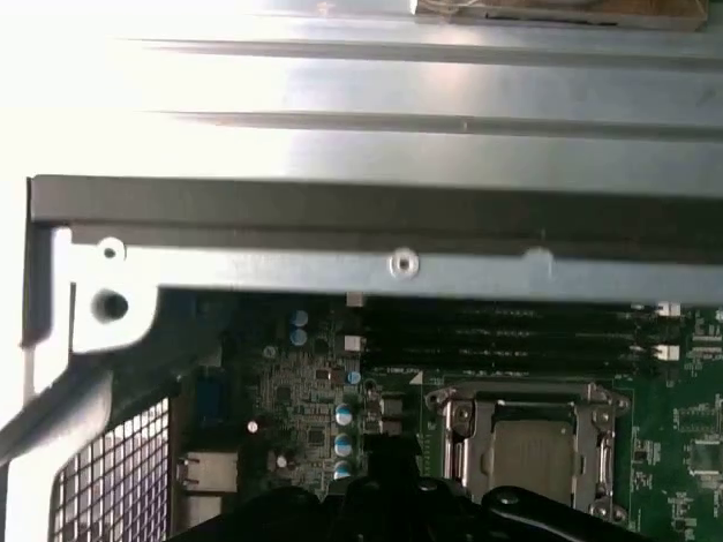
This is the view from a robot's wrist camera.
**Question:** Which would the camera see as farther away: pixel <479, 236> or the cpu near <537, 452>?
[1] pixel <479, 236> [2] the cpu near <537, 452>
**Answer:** [2] the cpu near <537, 452>

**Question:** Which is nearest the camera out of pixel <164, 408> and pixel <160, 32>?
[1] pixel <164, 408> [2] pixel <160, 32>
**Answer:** [1] pixel <164, 408>

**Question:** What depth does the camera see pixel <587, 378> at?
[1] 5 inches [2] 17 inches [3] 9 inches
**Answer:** [3] 9 inches

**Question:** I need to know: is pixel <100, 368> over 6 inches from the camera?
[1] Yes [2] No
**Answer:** [2] No

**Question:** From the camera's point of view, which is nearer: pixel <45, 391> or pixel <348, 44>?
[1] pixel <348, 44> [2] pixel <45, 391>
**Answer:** [2] pixel <45, 391>

